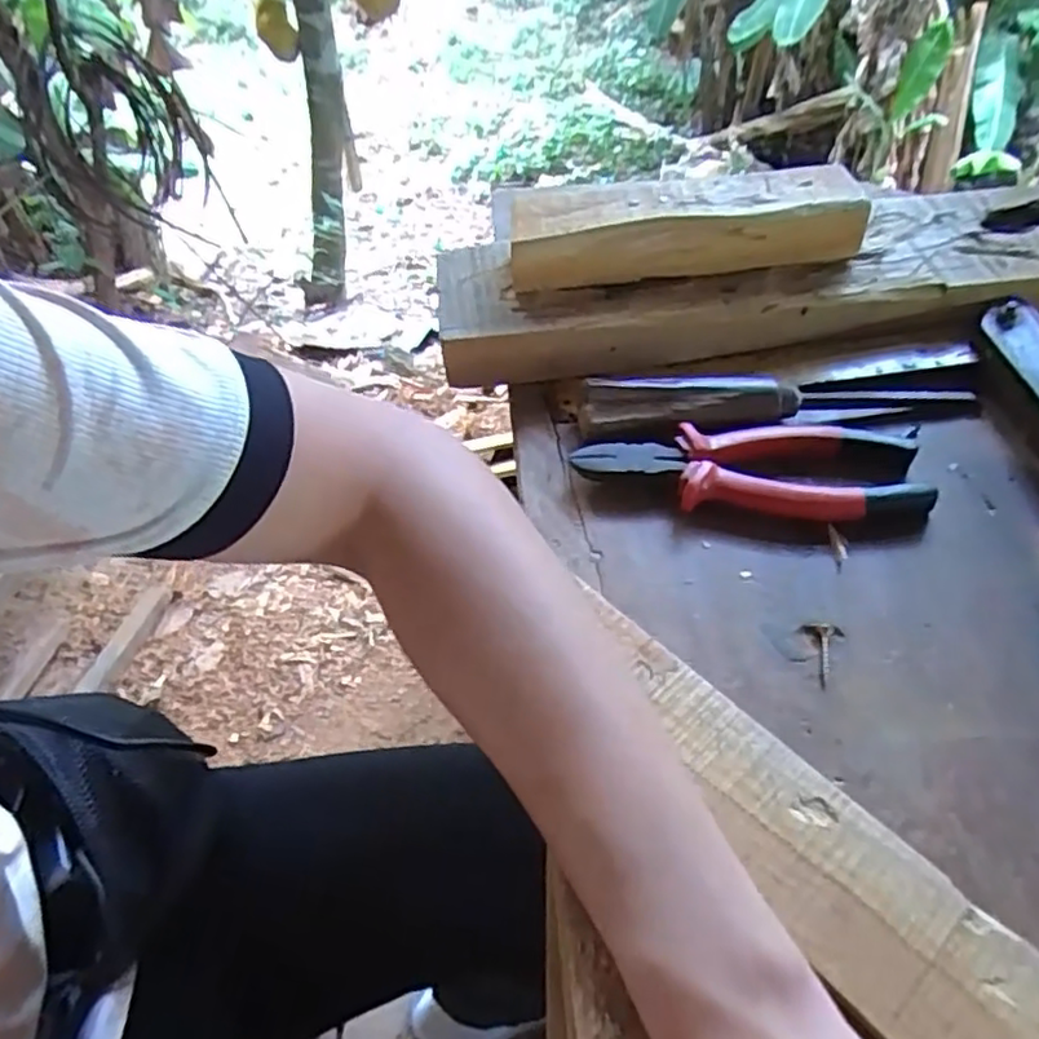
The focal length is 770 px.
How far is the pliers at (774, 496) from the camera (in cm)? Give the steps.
Opposite edges: (568, 460), (909, 467)
Actual span across the line of sight ≈ 18.8 cm
Span in the image = sqrt((909 - 568)^2 + (467 - 460)^2) = 341 px
Depth = focal length * actual span / span in the image = 770 * 18.8 / 341 = 42.5 cm
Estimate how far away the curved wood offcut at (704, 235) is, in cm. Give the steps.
Opposite edges: (506, 237), (871, 210)
Actual span across the line of sight ≈ 22.9 cm
Span in the image = sqrt((871 - 506)^2 + (237 - 210)^2) = 366 px
Depth = focal length * actual span / span in the image = 770 * 22.9 / 366 = 48.2 cm
